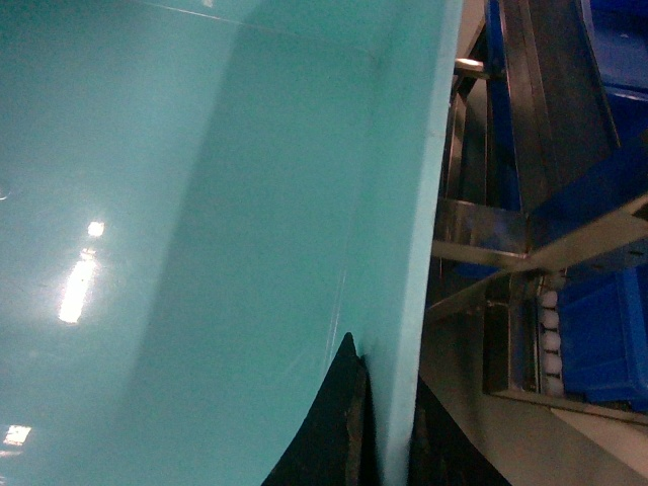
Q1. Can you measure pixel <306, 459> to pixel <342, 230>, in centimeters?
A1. 12.5 cm

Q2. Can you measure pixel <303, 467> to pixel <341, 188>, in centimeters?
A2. 13.7 cm

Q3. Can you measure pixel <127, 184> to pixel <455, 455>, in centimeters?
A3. 16.9 cm

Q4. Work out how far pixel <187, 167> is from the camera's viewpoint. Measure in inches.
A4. 7.1 in

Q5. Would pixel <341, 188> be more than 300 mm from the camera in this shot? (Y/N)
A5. N

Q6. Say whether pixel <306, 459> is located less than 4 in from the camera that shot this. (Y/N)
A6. Y

